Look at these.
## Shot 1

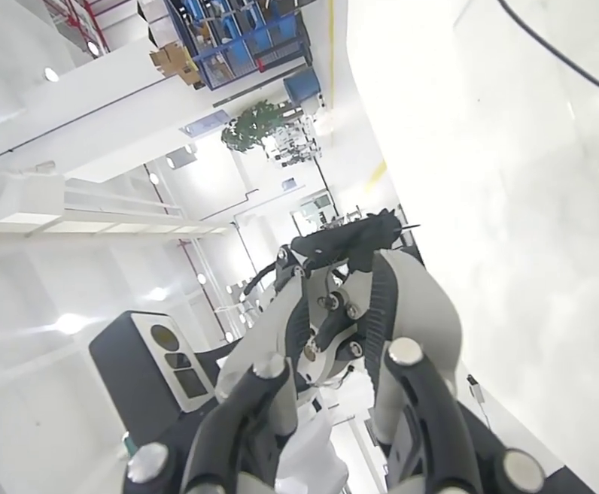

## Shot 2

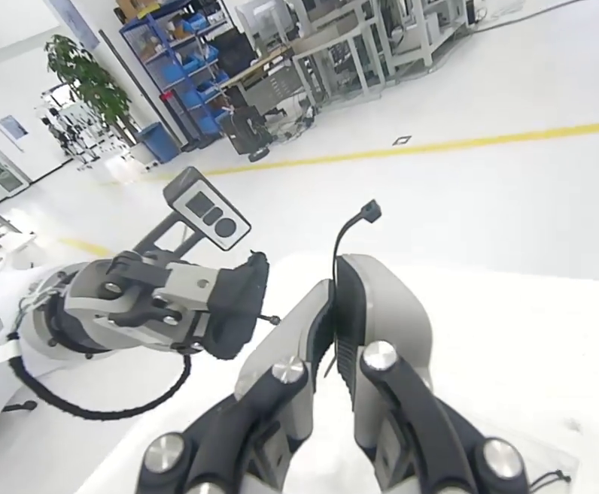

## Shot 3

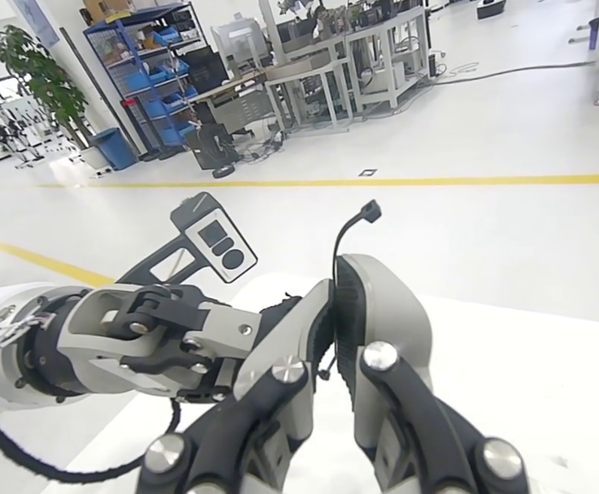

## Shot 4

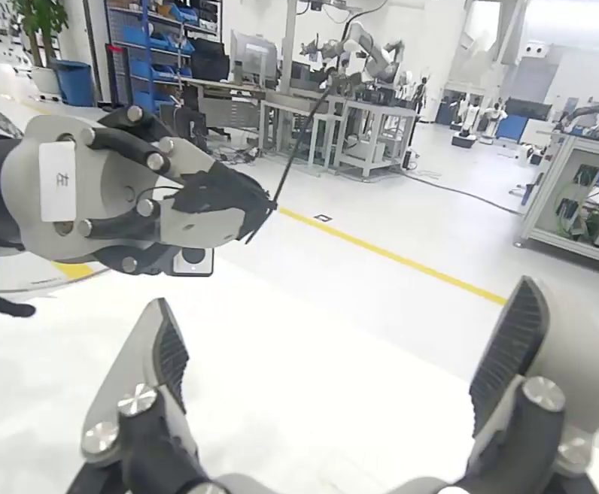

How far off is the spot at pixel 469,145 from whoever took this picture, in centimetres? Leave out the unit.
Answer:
594
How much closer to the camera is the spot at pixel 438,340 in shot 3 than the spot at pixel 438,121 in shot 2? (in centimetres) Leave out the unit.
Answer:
208
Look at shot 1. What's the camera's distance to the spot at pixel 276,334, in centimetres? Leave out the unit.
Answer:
10
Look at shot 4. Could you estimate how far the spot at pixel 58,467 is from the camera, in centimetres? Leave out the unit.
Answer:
29
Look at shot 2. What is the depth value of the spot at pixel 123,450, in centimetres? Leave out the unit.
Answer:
48
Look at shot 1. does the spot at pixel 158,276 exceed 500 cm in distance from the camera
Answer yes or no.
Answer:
Yes.
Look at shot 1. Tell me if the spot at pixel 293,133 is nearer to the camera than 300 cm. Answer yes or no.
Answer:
No.
